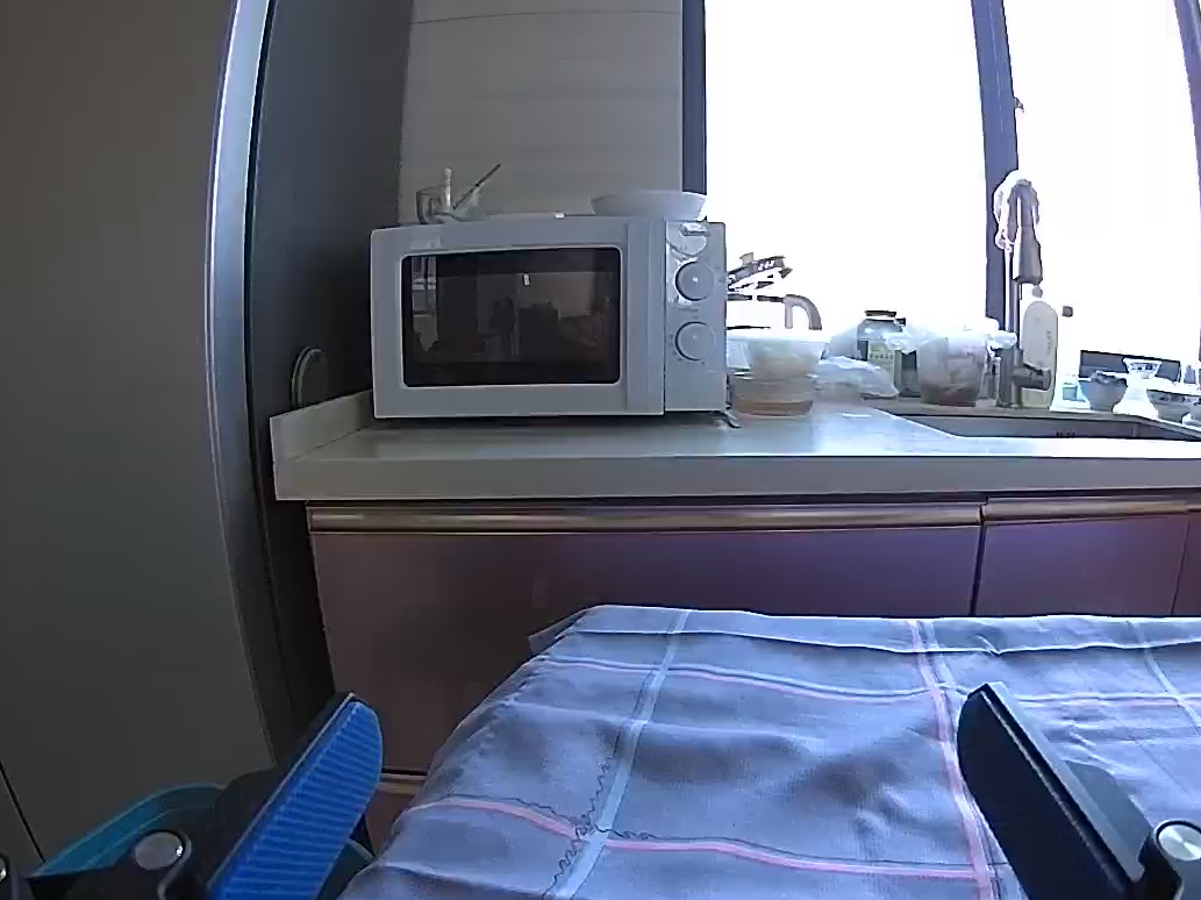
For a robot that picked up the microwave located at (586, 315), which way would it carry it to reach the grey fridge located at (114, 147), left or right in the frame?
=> left
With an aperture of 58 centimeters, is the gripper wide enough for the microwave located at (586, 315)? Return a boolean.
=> true
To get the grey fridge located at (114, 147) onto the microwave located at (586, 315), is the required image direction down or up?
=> down
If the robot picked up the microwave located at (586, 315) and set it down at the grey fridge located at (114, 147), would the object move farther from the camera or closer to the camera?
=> closer
